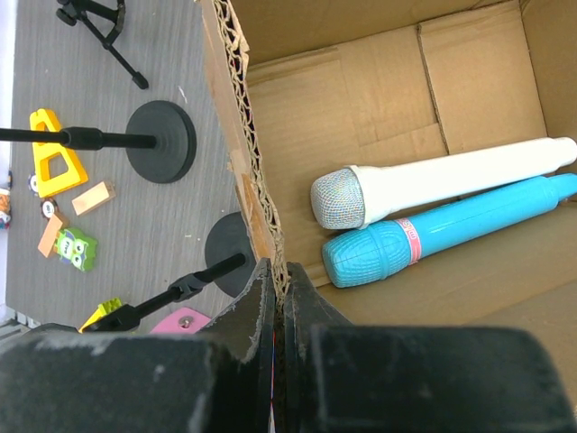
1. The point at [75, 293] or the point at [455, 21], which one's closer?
the point at [455, 21]
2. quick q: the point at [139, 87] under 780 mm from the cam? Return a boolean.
true
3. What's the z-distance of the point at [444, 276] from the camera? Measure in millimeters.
292 mm
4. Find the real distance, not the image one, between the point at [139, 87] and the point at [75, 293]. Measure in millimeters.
349 mm
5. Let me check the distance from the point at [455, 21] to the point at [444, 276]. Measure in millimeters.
214 mm
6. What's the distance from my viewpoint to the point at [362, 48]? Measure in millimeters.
317 mm
